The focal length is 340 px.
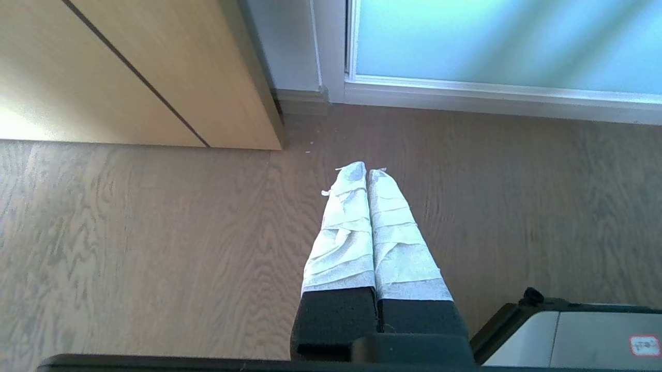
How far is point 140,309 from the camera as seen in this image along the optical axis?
2.117 ft

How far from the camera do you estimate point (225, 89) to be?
48.0 cm

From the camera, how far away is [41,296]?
65.0 centimetres

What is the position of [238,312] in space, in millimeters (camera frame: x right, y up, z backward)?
(-180, -234, -645)

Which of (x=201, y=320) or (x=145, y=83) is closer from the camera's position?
(x=145, y=83)

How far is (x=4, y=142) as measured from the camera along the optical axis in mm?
731

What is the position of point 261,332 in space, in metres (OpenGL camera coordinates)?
(-0.134, -0.269, -0.635)

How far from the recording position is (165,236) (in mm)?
681

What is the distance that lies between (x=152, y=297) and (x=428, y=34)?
69.9cm

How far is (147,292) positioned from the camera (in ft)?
2.14

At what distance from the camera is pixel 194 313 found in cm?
64.4

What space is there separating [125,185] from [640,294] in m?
1.06

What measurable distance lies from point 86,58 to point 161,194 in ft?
1.10

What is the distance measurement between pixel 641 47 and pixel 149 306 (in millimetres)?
984

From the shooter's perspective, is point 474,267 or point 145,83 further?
point 474,267

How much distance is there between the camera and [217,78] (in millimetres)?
454

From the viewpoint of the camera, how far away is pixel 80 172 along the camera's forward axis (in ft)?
2.34

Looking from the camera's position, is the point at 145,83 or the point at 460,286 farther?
the point at 460,286

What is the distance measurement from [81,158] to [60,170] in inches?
1.93

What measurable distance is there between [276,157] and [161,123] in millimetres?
231

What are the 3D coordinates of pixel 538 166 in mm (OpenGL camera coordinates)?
(447, 53, -722)
